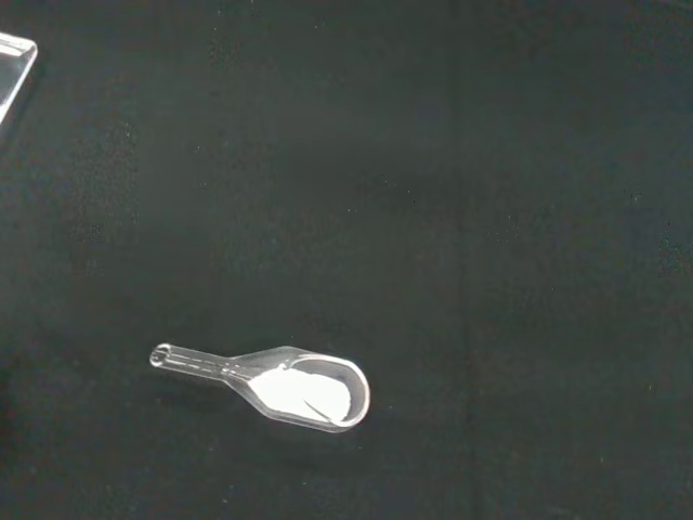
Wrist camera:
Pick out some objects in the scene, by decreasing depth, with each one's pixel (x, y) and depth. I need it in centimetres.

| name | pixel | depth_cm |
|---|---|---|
| clear plastic tray | [17, 55] | 39.7 |
| clear glass scoop | [292, 385] | 32.1 |
| white powder | [280, 389] | 32.0 |

